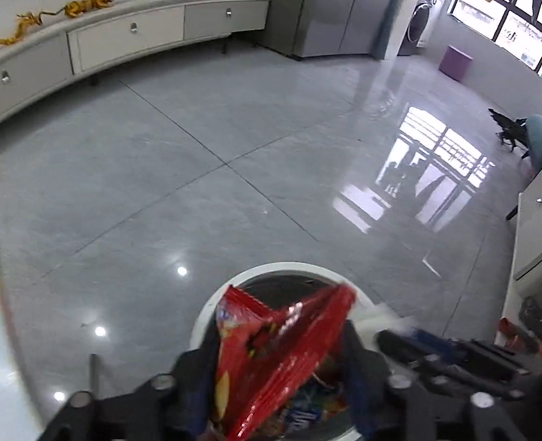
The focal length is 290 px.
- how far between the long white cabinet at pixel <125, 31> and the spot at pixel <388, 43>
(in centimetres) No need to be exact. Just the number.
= 197
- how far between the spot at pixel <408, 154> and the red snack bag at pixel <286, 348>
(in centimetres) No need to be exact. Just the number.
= 123
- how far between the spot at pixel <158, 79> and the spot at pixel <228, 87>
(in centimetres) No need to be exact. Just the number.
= 37
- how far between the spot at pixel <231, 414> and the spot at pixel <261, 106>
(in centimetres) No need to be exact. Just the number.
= 121
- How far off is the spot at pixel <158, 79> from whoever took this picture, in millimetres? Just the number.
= 1248
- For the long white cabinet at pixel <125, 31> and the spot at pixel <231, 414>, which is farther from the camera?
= long white cabinet at pixel <125, 31>
